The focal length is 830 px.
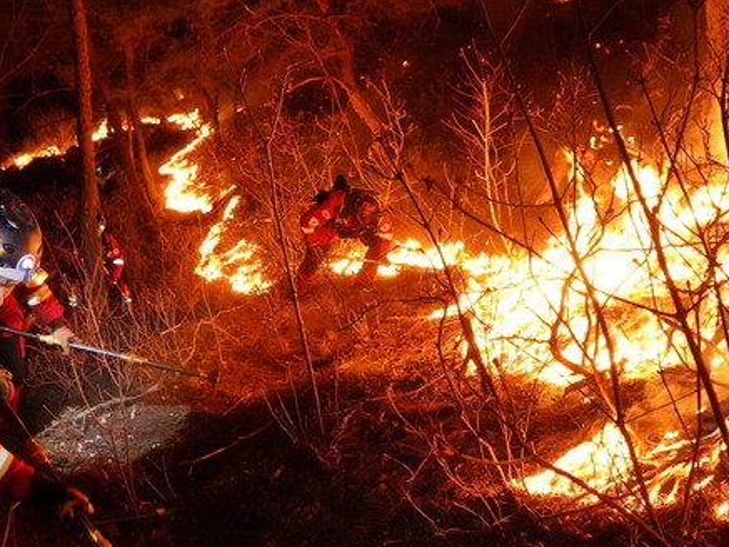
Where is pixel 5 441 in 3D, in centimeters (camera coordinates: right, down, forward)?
(-314, 147, 692)

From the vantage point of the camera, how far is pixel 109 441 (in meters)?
6.87

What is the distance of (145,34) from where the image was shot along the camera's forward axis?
13.3m

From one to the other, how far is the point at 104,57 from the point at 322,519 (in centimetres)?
1135

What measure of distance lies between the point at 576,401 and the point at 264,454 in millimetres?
2274

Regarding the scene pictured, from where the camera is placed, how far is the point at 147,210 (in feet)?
51.9

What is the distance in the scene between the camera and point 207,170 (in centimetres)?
1663

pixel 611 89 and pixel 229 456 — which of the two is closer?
pixel 229 456

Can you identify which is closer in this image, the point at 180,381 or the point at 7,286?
the point at 7,286

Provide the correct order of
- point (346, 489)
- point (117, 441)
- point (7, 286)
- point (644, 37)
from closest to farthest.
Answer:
point (7, 286) → point (346, 489) → point (117, 441) → point (644, 37)

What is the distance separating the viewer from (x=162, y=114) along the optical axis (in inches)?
633

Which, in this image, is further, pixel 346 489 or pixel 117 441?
pixel 117 441

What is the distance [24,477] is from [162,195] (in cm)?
1385

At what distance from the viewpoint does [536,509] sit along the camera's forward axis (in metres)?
4.45

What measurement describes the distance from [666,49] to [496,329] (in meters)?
6.83

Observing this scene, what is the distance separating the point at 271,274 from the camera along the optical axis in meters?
10.2

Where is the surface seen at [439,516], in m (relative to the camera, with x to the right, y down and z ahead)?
(0.42, 1.39, 4.74)

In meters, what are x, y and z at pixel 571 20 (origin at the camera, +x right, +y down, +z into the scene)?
(3.48, -4.29, 14.74)

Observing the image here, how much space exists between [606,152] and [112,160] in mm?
10772

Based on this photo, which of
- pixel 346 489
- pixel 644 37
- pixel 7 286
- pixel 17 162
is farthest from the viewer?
pixel 17 162

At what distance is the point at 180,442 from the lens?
6.70m

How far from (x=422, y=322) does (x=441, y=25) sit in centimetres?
907

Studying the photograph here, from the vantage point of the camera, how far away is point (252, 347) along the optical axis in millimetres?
8959
